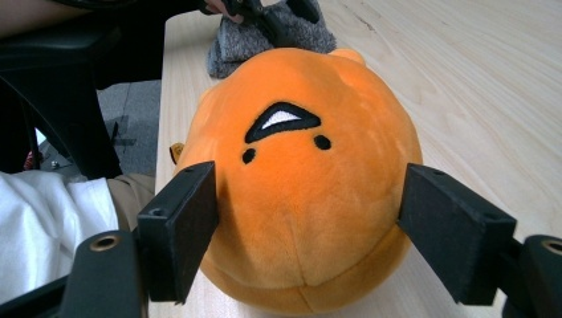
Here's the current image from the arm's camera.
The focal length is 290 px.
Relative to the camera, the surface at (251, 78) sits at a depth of 4 inches.
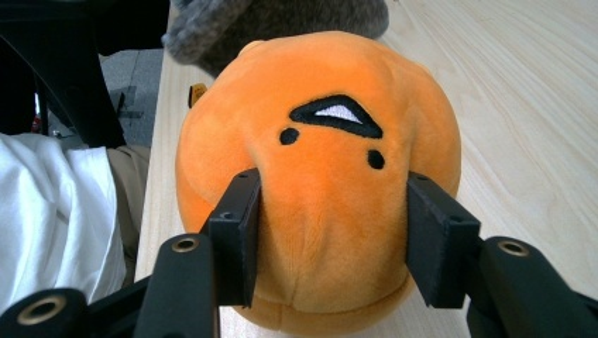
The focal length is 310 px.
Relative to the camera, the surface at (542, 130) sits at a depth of 8 inches.
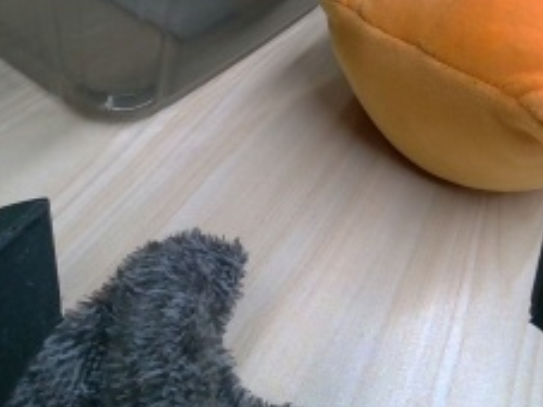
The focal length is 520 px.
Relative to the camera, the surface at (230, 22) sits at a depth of 9 inches.
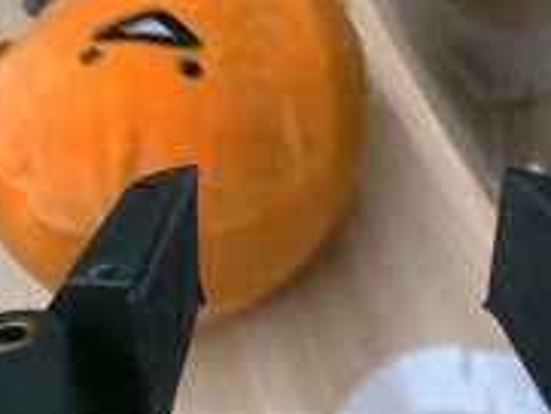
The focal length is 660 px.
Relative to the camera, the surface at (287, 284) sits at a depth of 9 inches.
